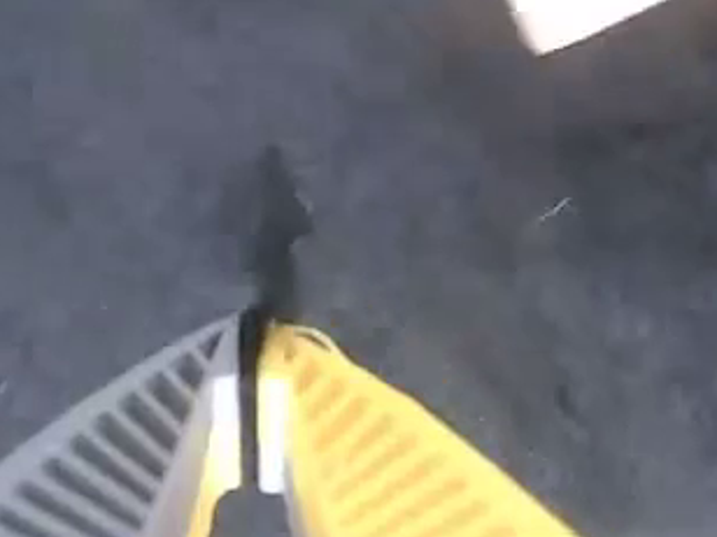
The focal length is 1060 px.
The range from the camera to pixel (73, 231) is 16.4 cm.
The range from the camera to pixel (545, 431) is 19.7 cm.
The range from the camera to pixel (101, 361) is 17.8 cm.
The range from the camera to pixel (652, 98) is 16.3 cm.
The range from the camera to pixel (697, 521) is 21.2 cm.
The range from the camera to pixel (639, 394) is 19.4 cm.
